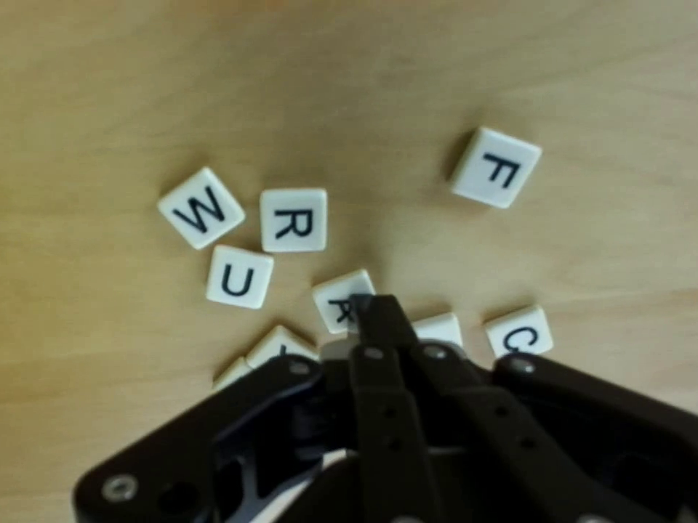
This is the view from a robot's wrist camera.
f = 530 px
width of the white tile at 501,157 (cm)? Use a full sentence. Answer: The white tile at 501,157 has a width of 1.9 centimeters.
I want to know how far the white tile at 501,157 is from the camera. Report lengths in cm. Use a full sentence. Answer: The white tile at 501,157 appears at a camera distance of 14.4 centimeters.
